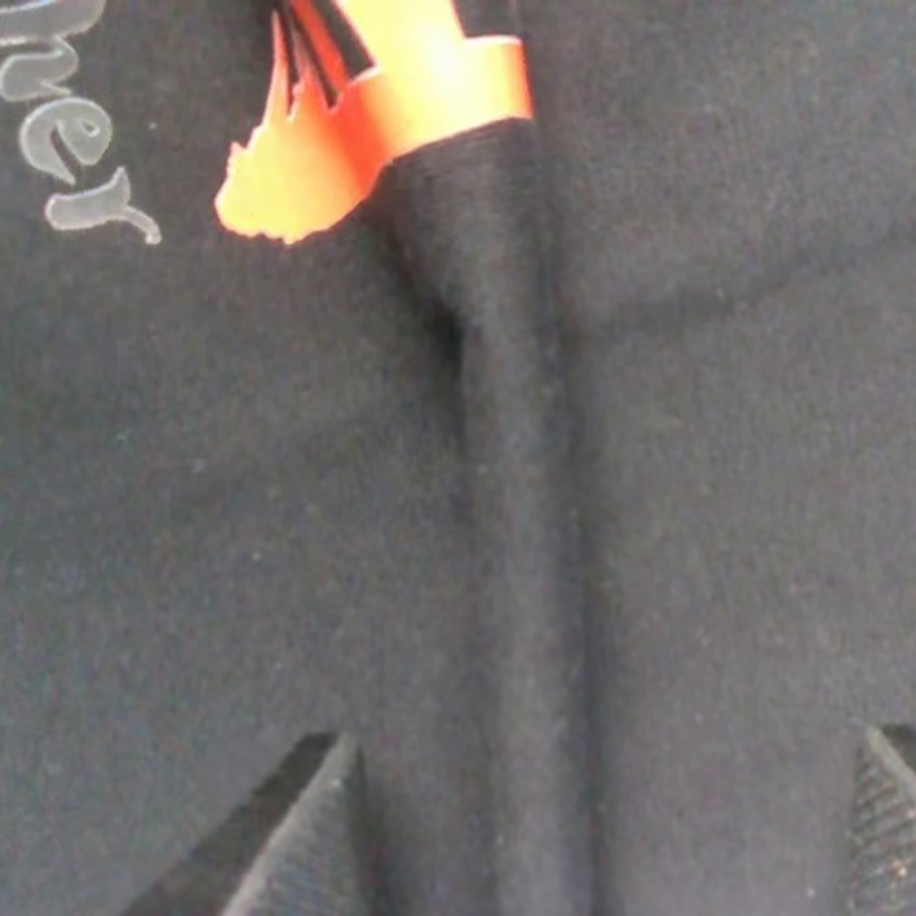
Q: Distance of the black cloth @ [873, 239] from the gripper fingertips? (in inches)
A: 2.6
